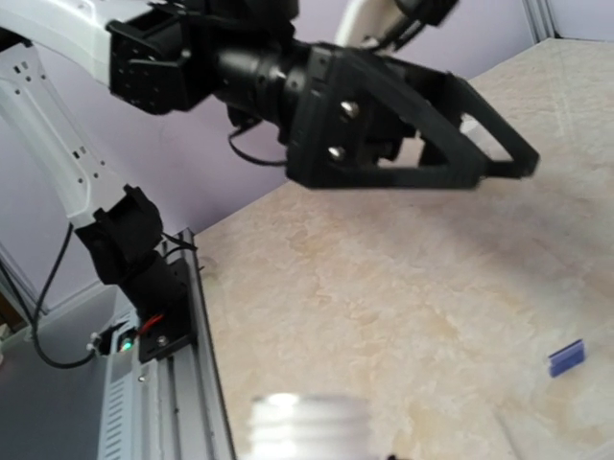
Comparing how far the point at (319, 225) and the point at (258, 387) are from the camera, the farther is the point at (319, 225).
Comparing how far the point at (510, 287) and the point at (30, 167) are from the camera, the farther is the point at (30, 167).
Comparing how far the point at (90, 156) and the point at (176, 215) are from the camera, the farther is the point at (176, 215).
In this image, the depth of the point at (173, 380) is roughly 45.9 centimeters.
Measured in 3D, the distance from the point at (319, 225) to the point at (258, 387) is 24.1 centimeters.
The 3D distance between the point at (30, 167) and the point at (176, 215) comes to 23.7 centimeters.
